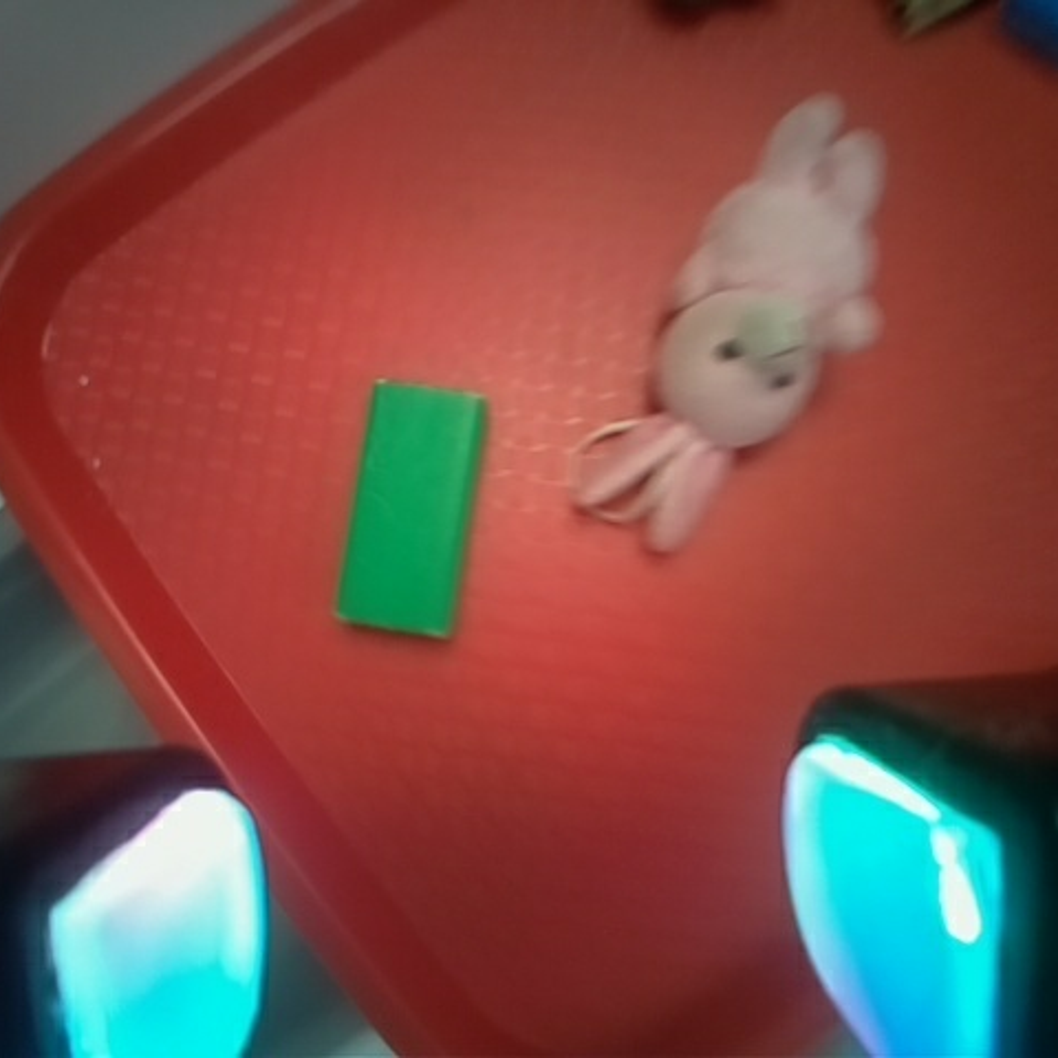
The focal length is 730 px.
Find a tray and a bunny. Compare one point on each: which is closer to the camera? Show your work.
Tray: pixel (516, 814), depth ≈ 18.9 cm
Bunny: pixel (768, 296), depth ≈ 16.1 cm
Compare the depths: 16.1 < 18.9
Answer: bunny
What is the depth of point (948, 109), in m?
0.203
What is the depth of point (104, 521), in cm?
19.3
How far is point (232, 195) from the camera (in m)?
0.203
